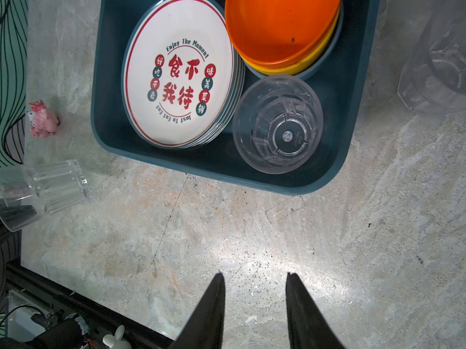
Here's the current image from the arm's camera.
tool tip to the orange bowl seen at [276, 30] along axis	20 cm
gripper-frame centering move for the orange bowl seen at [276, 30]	right: 3 cm; up: 12 cm
